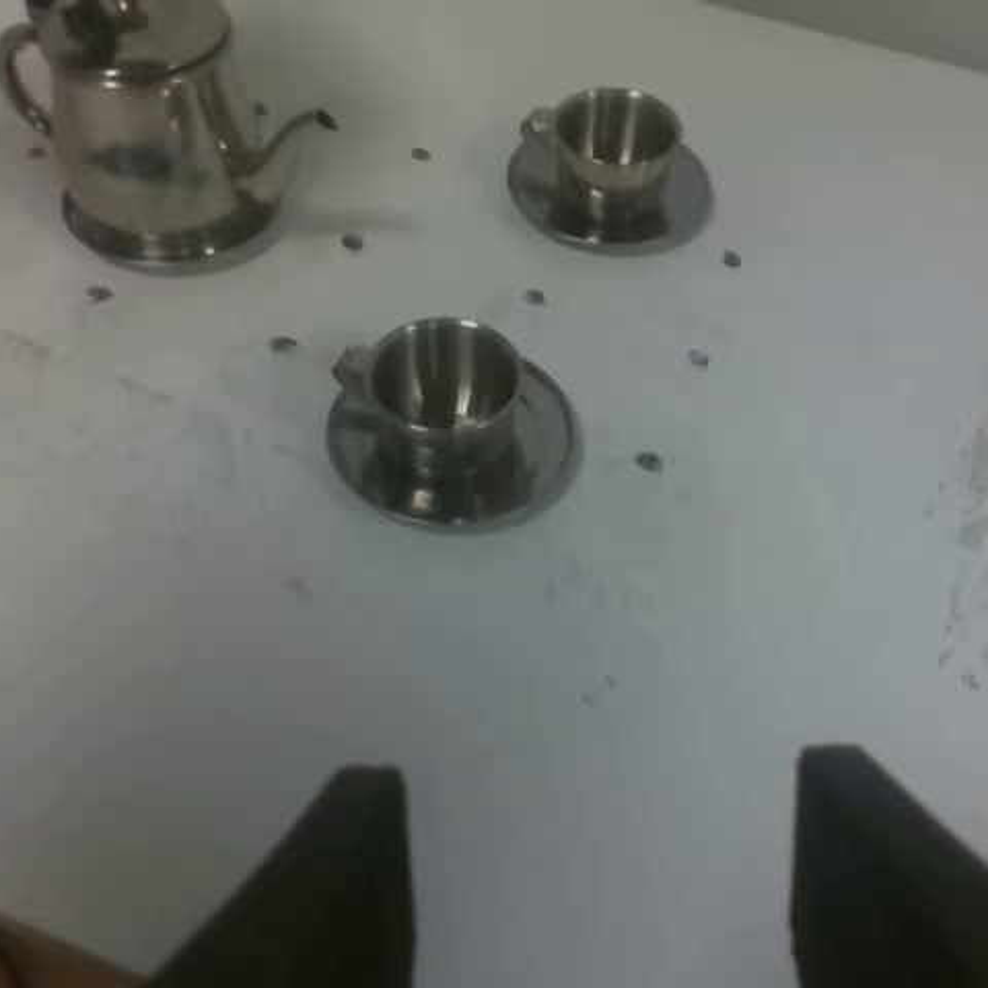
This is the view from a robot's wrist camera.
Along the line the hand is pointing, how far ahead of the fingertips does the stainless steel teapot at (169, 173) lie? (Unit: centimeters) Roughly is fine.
42 cm

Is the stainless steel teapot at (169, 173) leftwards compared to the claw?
Yes

